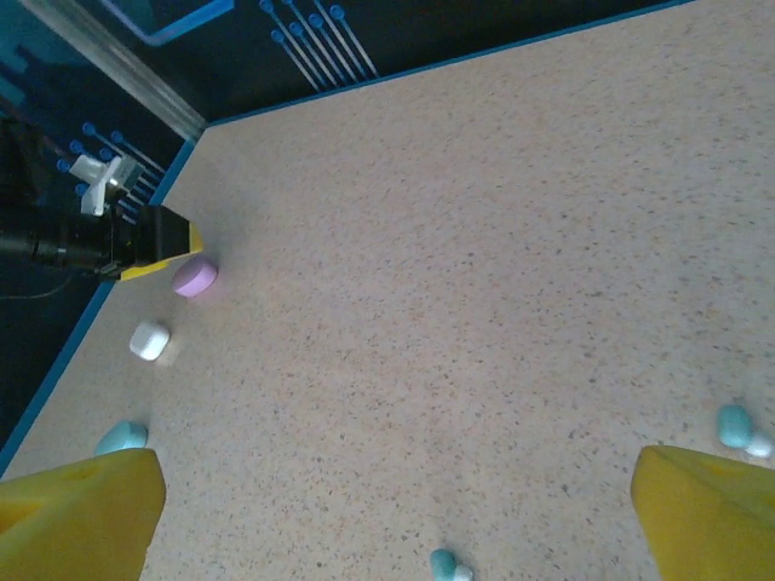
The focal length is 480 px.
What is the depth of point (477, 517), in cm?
29.4
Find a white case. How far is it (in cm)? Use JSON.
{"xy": [149, 340], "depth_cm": 56.2}
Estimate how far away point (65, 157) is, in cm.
74.1
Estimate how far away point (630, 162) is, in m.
0.356
